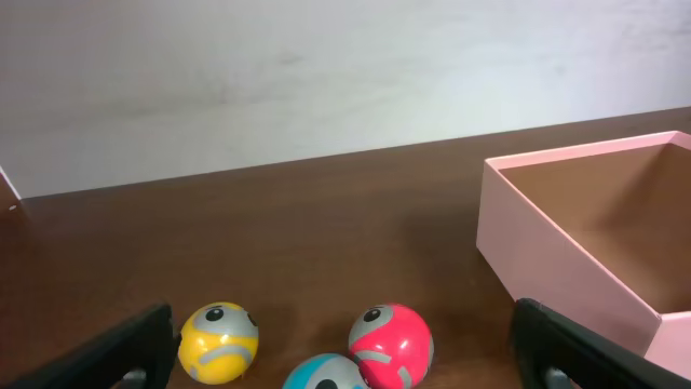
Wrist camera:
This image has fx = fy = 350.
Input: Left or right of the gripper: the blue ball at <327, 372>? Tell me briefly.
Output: Going by the photo, left.
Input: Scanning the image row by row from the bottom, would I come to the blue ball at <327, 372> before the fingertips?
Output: Yes.
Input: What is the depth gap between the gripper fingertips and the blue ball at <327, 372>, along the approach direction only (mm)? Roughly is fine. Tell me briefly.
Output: The blue ball at <327, 372>: 67 mm.
